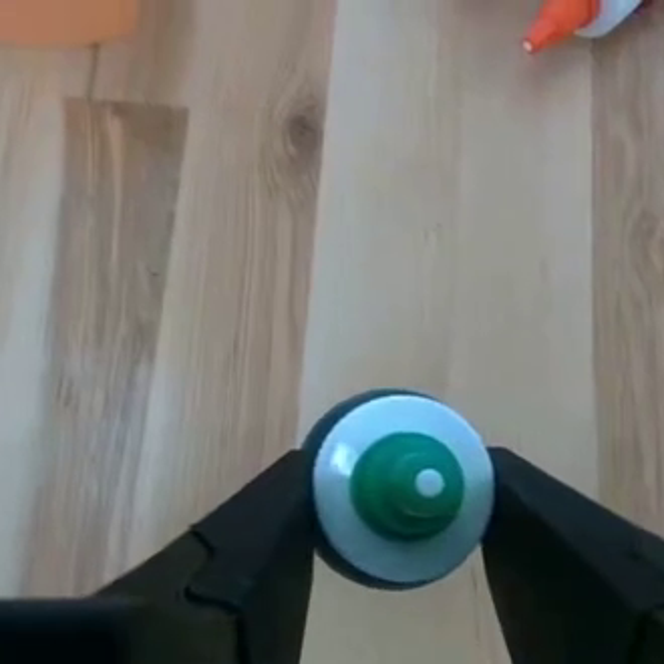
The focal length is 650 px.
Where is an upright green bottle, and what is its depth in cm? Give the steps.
Position in the image: (401, 489)
Opposite edges: (393, 392), (413, 584)
Size in the image = √((413 − 393)² + (584 − 392)²) = 193 px
True size ≈ 2.7 cm
Depth = focal length × true size ÷ size in the image = 650 × 2.7 ÷ 193 = 9.1 cm
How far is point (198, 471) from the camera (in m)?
0.187
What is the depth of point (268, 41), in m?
0.215
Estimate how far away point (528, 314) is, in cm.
20.2
